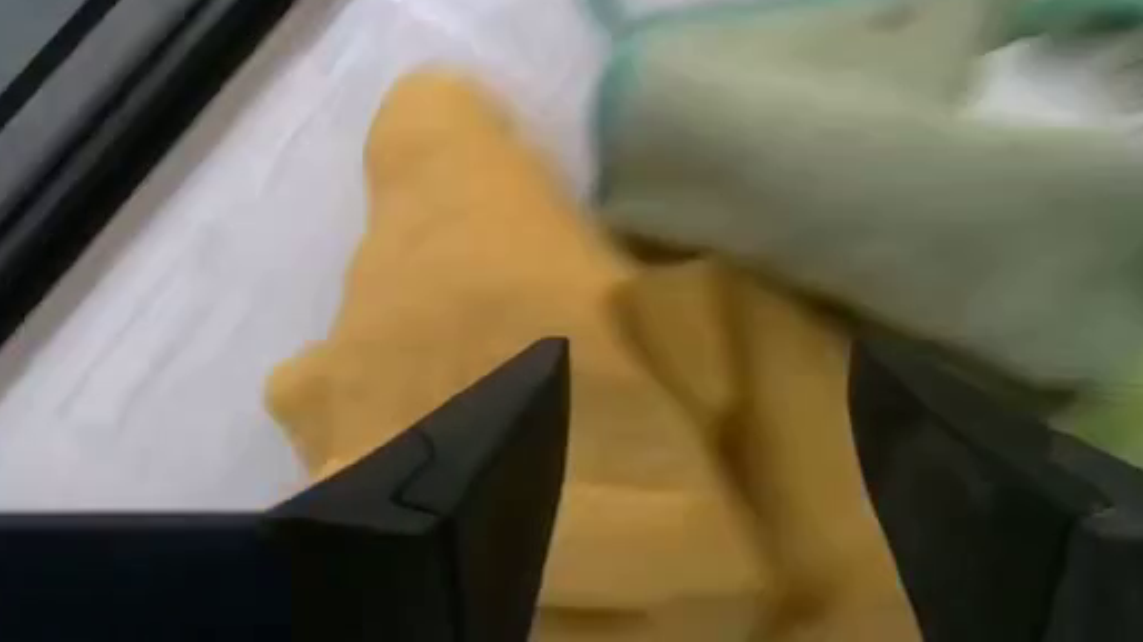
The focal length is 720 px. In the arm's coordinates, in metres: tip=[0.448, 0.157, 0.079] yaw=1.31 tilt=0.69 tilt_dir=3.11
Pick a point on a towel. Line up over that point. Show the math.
Towel: pixel (719, 543)
Spot straight below the gripper: (737, 398)
Offset right in the picture ≈ -0.003 m
Offset up in the picture ≈ -0.026 m
Picture right, in the arm's axes = (cos(yaw), sin(yaw)) = (cos(1.31), sin(1.31)) = (0.258, 0.966)
Picture up, in the arm's axes = (-sin(yaw), cos(yaw)) = (-0.966, 0.258)
Move = offset right × picture right + offset up × picture up = -0.003 × (0.258, 0.966) + (-0.026) × (-0.966, 0.258) = (0.024, -0.010) m
Goal = tip + move = (0.448, 0.157) + (0.024, -0.010) = (0.472, 0.147) m
Distance to move = √(0.024² + (-0.010)²) = 0.026 m
Lined up before the move (within 0.02 m)? 0.026 ≥ 0.02, so no
